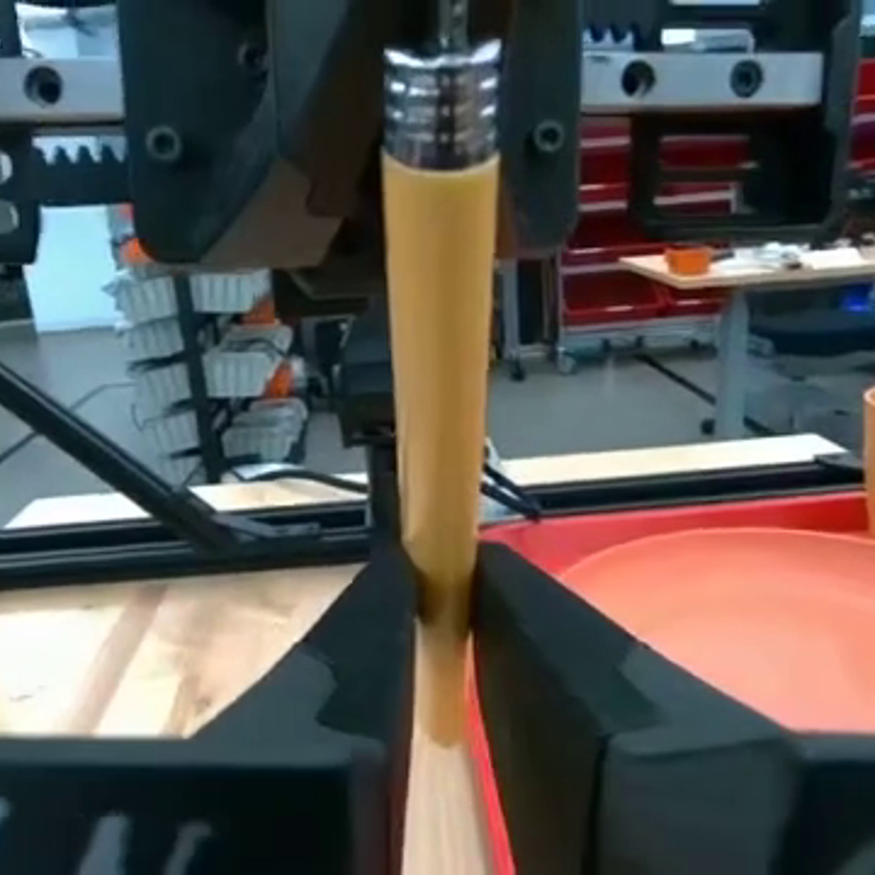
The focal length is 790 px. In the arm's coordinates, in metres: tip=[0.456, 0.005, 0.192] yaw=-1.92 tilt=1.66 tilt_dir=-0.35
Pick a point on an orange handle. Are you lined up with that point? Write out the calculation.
Orange handle: pixel (438, 523)
Spot straight below the gripper: (431, 576)
Offset right in the image ~ 0.001 m
Offset up in the image ~ -0.014 m, ignoring height (the point only appears above the landing spot because of the viewpoint)
Image right, in the arm's axes = (cos(yaw), sin(yaw)) = (cos(-1.92), sin(-1.92)) = (-0.342, -0.940)
Image up, in the arm's axes = (-sin(yaw), cos(yaw)) = (0.940, -0.342)
Move = offset right * image right + offset up * image up = 0.001 * (-0.342, -0.940) + (-0.014) * (0.940, -0.342) = (-0.014, 0.004) m
New position = tip + move = (0.456, 0.005) + (-0.014, 0.004) = (0.442, 0.009) m
Distance to move = sqrt((-0.014)**2 + 0.004**2) = 0.015 m
Lined up (within 0.02 m)? 0.015 < 0.02, so yes
